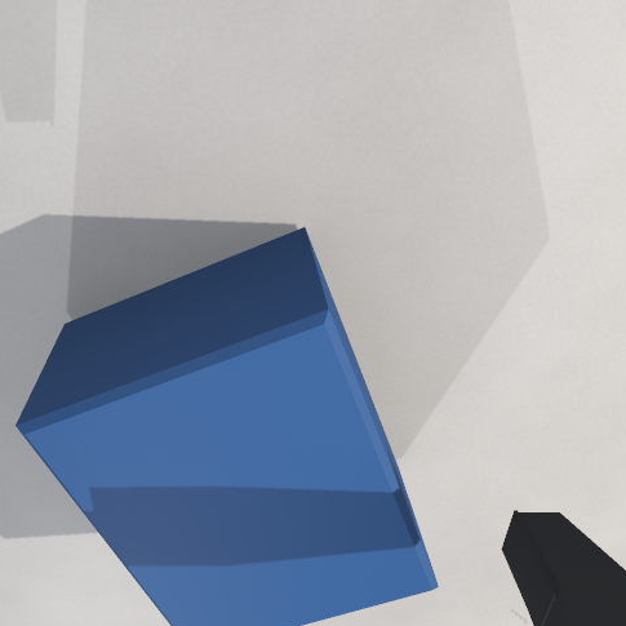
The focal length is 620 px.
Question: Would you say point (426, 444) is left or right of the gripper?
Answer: Right.

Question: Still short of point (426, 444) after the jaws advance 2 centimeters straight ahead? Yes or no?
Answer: Yes.

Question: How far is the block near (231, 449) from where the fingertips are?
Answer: 17 millimeters.

